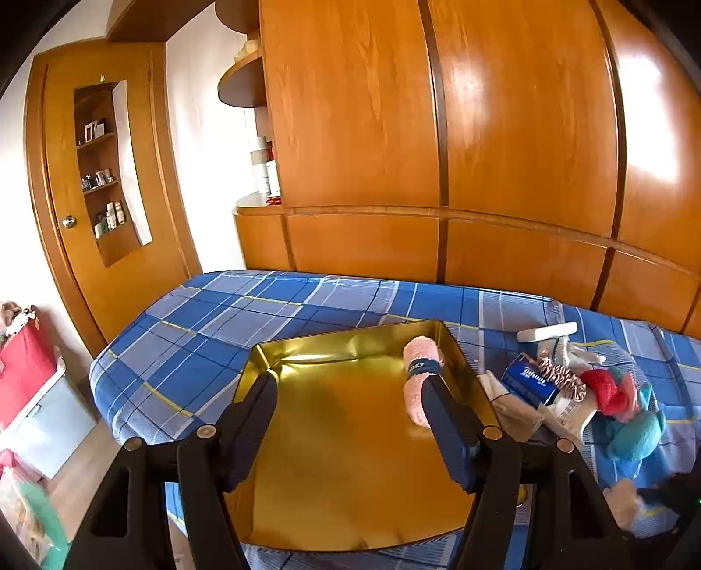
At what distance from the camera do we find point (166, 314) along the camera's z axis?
0.573 meters

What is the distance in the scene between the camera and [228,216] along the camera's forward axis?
138.9cm

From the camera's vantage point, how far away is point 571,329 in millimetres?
311

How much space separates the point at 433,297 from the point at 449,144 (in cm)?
29.6

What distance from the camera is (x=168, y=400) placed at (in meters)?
0.335

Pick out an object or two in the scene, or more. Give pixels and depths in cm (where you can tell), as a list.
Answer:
- blue plaid bedspread (210, 333): 48.5 cm
- rolled pink towel (422, 377)
- gold-lined tin (333, 439): 28.0 cm

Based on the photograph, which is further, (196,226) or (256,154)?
(196,226)

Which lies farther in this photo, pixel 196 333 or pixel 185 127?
pixel 185 127

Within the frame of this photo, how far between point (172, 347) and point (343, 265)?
0.429 metres

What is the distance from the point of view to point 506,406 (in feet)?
0.822

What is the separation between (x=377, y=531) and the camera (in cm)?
18.2

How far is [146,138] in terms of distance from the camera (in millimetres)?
1079

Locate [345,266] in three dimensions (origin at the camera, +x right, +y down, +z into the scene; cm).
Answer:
(-0.6, -9.5, 64.0)

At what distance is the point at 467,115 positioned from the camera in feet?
1.169

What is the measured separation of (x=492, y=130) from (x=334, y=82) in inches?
12.56

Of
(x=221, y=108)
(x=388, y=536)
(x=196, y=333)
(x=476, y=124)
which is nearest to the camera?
(x=388, y=536)

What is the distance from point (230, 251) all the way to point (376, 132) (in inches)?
53.26

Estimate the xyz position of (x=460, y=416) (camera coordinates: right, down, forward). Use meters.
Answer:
(0.039, 0.038, 0.082)
